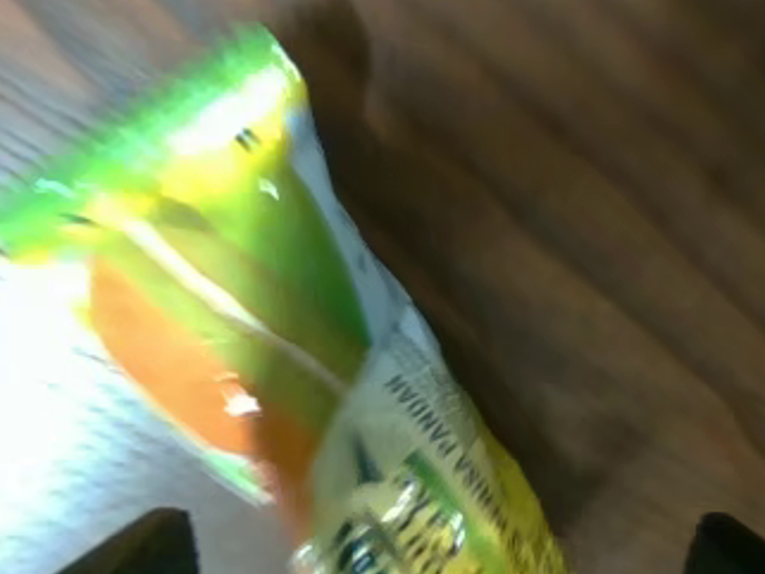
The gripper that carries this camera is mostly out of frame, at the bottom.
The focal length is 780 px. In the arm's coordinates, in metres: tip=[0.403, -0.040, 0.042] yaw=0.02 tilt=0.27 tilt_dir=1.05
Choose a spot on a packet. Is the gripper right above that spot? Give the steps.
Packet: pixel (187, 232)
Going straight down, the gripper lands at: (406, 465)
Offset right in the picture: about -0.029 m
Offset up in the picture: about 0.036 m
Picture right, in the arm's axes = (cos(yaw), sin(yaw)) = (cos(0.02), sin(0.02)) = (1.000, 0.020)
Picture up, in the arm's axes = (-sin(yaw), cos(yaw)) = (-0.020, 1.000)
Move = offset right * picture right + offset up * picture up = -0.029 * (1.000, 0.020) + 0.036 * (-0.020, 1.000) = (-0.030, 0.035) m
Target = tip + move = (0.403, -0.040) + (-0.030, 0.035) = (0.373, -0.005) m
Length of the move = sqrt((-0.030)^2 + 0.035^2) = 0.046 m
Lined up (within 0.02 m)? 0.046 >= 0.02, so no
